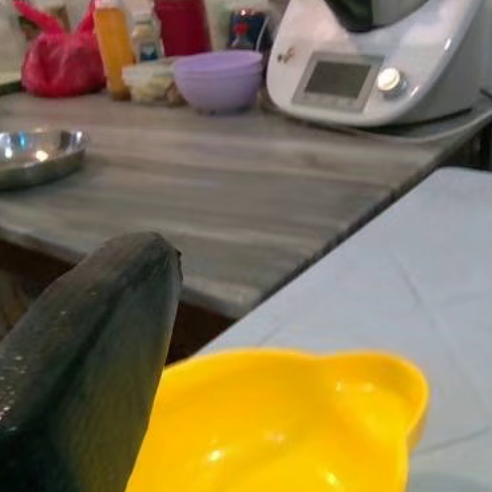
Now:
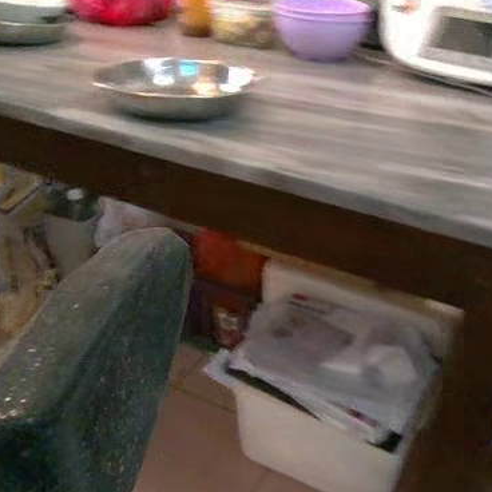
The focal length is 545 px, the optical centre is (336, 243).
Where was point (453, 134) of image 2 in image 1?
[265, 182]
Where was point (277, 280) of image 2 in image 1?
hidden
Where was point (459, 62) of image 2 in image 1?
[327, 105]
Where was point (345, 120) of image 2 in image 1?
[166, 177]
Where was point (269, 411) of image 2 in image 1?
hidden
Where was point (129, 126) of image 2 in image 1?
out of view
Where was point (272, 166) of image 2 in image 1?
[32, 230]
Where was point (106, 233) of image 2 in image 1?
hidden
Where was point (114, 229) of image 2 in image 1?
hidden
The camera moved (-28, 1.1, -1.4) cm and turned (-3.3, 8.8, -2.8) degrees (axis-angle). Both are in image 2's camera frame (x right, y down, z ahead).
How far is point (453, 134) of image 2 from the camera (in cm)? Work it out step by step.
In image 1: (265, 182)
Lens distortion: small
With the camera's turn undone = (265, 182) rotated by (3.3, -8.8, 2.8) degrees = (180, 142)
Shift in x = 180 - 453 = -273 px
Pixels from centre = 180 - 336 = -156 px
Depth = (focal length × move right - pixels from centre × move ahead) / shift = (545 × (-28) - (-156) × (-1.4)) / (-273) = (-15260 - 218.4) / (-273) = -15478.4 / (-273) = 56.7 cm
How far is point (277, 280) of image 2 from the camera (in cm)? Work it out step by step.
In image 1: hidden, so can't triangulate
Estimated depth ≈ 108.8 cm
